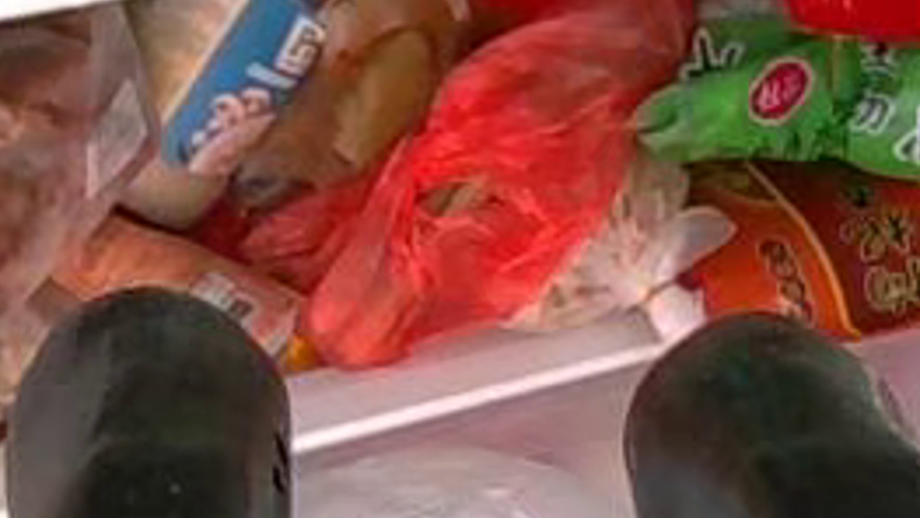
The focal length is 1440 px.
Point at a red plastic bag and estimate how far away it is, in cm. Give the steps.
Position in the image: (484, 204)
Opposite edges: (306, 332), (683, 35)
Size in pixels = sqrt((683 - 306)^2 + (332 - 35)^2) = 480 px
True size: about 18.0 cm
Depth = focal length * true size / size in pixels = 1440 * 18.0 / 480 = 54.0 cm
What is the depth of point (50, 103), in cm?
45.2
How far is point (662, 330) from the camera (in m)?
0.557
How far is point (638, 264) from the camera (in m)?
0.550
